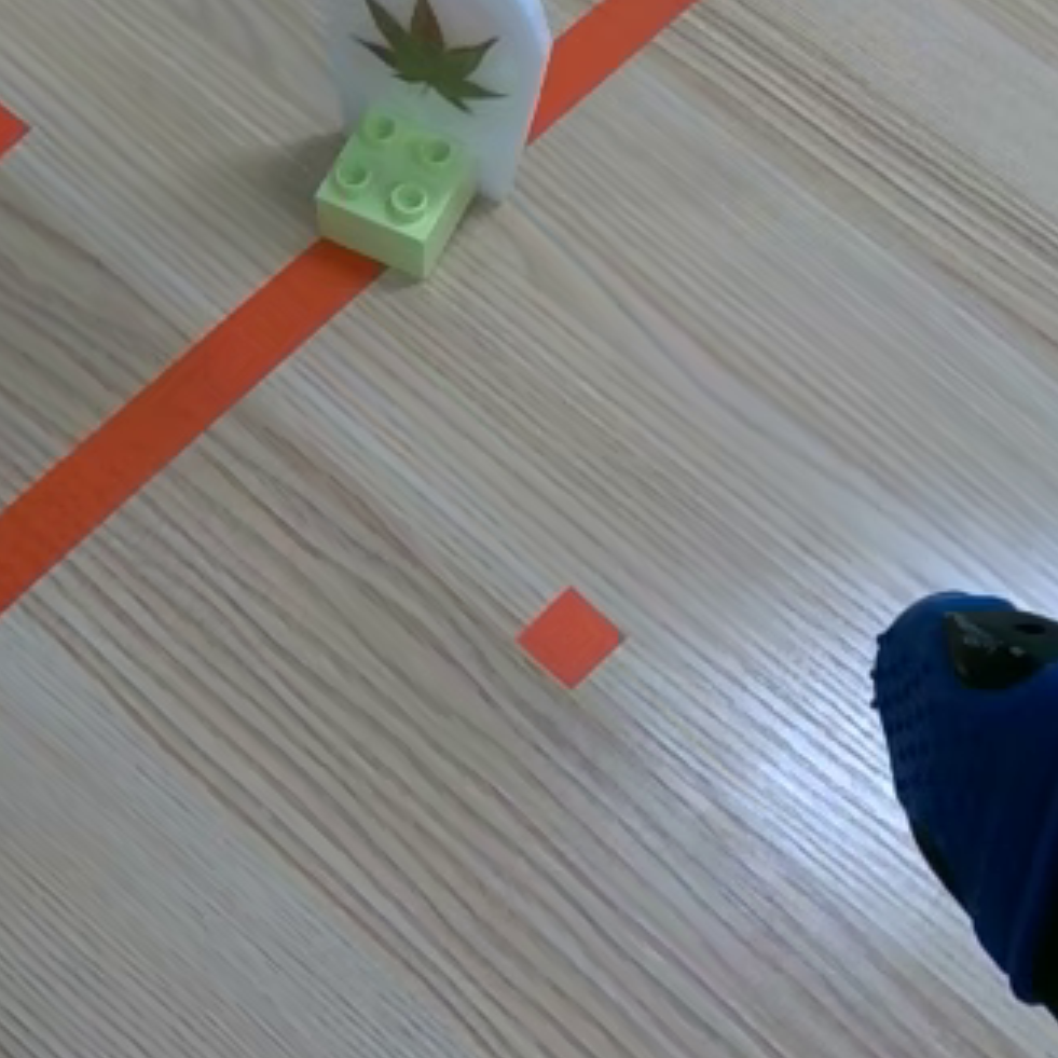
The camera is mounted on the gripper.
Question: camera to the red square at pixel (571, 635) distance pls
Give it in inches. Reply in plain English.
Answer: The camera is separated from the red square at pixel (571, 635) by 12.4 inches.

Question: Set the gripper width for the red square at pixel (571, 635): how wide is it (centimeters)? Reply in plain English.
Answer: The red square at pixel (571, 635) measures 2.0 centimeters across.

